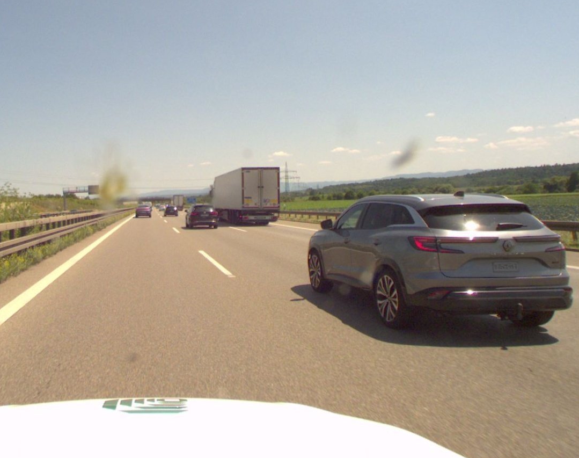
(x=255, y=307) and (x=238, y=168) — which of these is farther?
(x=238, y=168)

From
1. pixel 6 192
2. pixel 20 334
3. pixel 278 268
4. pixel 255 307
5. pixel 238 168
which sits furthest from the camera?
pixel 238 168

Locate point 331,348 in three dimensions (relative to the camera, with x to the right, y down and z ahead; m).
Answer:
(0.36, 1.22, 5.85)

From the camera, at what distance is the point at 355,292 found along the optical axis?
7958 millimetres

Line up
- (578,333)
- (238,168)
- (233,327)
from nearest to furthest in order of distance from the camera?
(578,333) < (233,327) < (238,168)

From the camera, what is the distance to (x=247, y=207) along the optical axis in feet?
114

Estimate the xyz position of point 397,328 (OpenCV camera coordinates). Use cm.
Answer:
(119, 117, 699)

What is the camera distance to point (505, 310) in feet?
16.8

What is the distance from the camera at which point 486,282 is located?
208 inches

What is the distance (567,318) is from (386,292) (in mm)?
2184

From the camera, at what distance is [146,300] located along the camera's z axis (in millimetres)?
8235

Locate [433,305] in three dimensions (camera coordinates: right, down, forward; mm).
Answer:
(1375, 767, 6094)

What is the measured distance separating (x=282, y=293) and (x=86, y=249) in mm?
10655

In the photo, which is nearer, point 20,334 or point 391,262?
point 20,334

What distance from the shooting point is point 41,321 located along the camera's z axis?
6.47 m

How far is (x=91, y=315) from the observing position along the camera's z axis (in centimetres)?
689

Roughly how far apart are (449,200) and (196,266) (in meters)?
7.75

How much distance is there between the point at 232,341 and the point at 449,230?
2491mm

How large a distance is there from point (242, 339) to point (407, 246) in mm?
2141

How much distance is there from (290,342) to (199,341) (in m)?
0.99

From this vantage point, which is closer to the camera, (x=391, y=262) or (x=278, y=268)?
(x=391, y=262)

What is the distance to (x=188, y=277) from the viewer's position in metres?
10.8

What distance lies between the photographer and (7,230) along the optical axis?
38.4 feet
